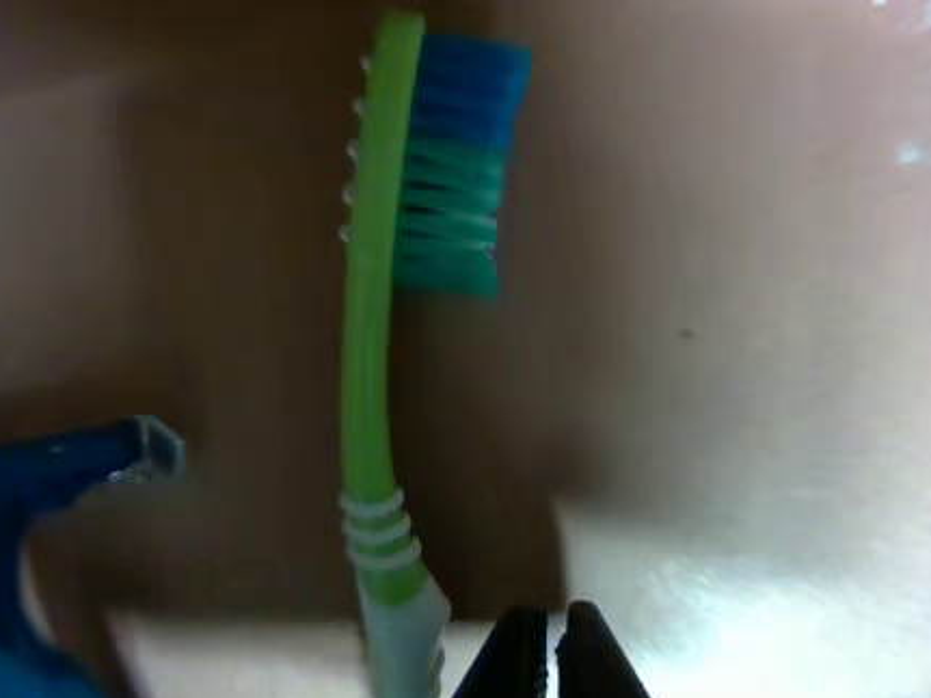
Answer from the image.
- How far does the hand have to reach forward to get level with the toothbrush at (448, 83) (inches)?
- 0.8 in
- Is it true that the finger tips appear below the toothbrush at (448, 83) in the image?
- yes
